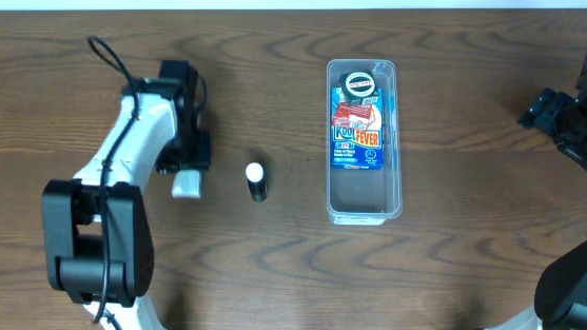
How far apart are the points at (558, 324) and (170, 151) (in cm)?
56.7
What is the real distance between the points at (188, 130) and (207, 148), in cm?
8.6
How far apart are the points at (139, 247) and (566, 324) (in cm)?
43.8
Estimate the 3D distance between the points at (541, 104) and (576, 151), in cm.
9.1
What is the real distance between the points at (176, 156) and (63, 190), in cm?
30.3
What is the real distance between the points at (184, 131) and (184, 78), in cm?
8.3
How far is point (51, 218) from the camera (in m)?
0.48
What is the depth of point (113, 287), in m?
0.49
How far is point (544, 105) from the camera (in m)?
0.74
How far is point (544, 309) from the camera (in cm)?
49.5
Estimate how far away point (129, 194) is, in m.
0.47
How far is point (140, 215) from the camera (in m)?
0.50
